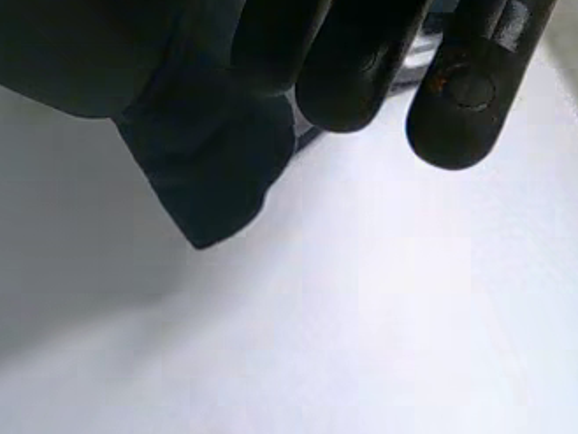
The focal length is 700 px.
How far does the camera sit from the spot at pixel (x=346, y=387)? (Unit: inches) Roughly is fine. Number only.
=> 10
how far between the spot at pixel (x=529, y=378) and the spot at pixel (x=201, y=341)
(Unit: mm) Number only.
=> 195
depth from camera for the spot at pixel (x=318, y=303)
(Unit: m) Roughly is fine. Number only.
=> 0.27
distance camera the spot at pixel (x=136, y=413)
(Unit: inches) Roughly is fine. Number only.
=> 8
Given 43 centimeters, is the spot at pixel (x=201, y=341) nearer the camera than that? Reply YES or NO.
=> YES
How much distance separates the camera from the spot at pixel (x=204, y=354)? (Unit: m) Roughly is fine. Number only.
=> 0.23
